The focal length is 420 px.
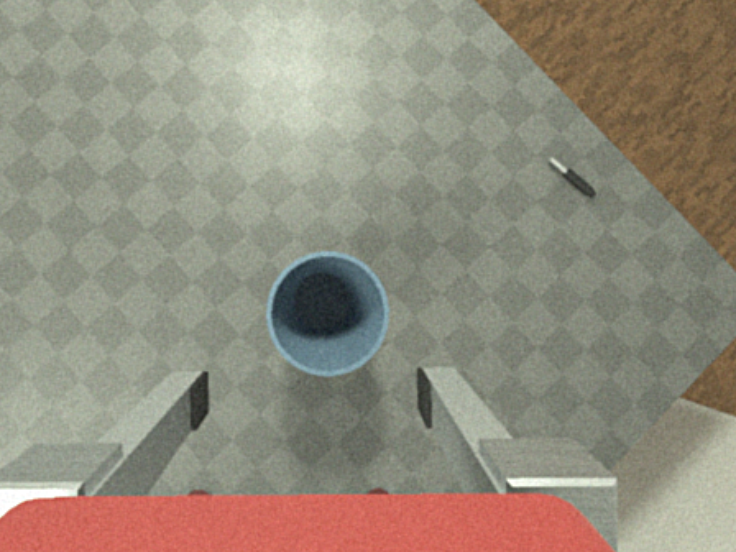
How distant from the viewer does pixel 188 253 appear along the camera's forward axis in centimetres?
34.6

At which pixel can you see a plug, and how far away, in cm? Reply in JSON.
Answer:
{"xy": [575, 179], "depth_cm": 38.8}

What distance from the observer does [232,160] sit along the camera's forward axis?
35.0 cm

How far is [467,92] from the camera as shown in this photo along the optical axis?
38.1cm

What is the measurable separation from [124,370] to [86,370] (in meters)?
0.031

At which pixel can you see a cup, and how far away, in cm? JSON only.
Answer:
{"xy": [327, 312], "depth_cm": 36.2}

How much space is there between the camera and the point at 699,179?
45.48 inches

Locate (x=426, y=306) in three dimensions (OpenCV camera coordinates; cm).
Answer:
(4.9, 2.4, 37.9)

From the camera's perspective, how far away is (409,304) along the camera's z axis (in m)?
0.376

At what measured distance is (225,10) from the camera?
346mm

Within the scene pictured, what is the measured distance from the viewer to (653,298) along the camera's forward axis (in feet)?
1.343

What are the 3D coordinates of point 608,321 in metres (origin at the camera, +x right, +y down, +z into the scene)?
(0.209, 0.036, 0.404)

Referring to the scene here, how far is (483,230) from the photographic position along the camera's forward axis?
0.385 m
